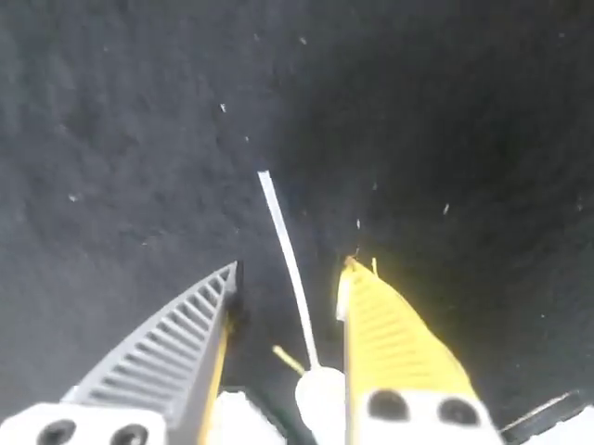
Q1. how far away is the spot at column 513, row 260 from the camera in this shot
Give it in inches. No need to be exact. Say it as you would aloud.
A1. six inches

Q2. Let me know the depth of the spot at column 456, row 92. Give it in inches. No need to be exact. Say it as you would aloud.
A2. five inches

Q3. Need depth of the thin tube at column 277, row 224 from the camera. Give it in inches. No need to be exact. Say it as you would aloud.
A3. six inches

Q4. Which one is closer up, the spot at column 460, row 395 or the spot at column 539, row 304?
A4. the spot at column 460, row 395

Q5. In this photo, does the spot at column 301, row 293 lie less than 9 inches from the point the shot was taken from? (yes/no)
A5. yes

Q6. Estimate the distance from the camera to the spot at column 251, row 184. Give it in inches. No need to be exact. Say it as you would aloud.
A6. six inches

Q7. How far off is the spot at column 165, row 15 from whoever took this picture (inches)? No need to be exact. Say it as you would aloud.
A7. five inches

